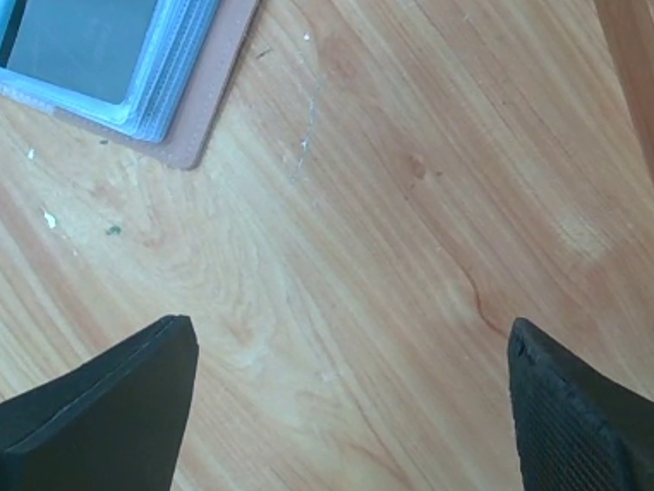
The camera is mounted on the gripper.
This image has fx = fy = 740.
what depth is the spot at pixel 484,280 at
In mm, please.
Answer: In this image, the depth of the spot at pixel 484,280 is roughly 269 millimeters.
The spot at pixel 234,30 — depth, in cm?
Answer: The spot at pixel 234,30 has a depth from the camera of 27.4 centimeters.
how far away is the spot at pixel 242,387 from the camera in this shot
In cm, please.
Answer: From the viewpoint of this photo, the spot at pixel 242,387 is 28.0 centimeters away.
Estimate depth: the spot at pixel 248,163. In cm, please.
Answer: Measured from the camera, the spot at pixel 248,163 is 27.9 centimeters away.
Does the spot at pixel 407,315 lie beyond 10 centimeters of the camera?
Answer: yep
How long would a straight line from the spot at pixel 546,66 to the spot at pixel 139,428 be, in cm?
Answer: The spot at pixel 546,66 and the spot at pixel 139,428 are 20.7 centimeters apart.
